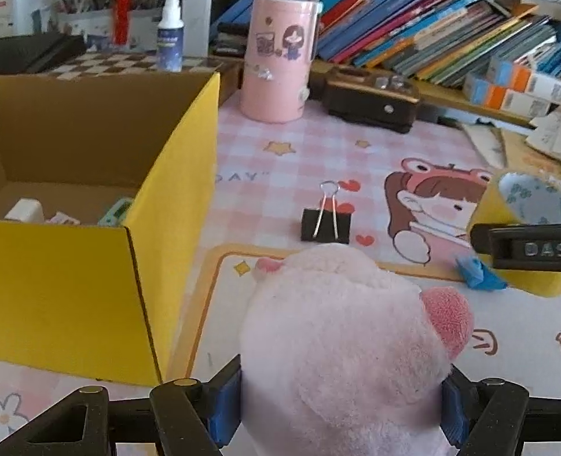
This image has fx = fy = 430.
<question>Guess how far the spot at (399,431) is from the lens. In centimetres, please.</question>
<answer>Depth: 10.5cm.</answer>
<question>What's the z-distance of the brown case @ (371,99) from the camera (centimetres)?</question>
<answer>The camera is 54.7cm from the brown case @ (371,99).</answer>
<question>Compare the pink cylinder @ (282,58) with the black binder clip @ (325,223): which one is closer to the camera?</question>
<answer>The black binder clip.</answer>
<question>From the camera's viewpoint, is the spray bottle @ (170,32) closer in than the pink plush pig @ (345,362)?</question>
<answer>no</answer>
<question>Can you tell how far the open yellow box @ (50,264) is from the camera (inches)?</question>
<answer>Approximately 6.9in.</answer>
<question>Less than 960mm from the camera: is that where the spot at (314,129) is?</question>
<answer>yes</answer>
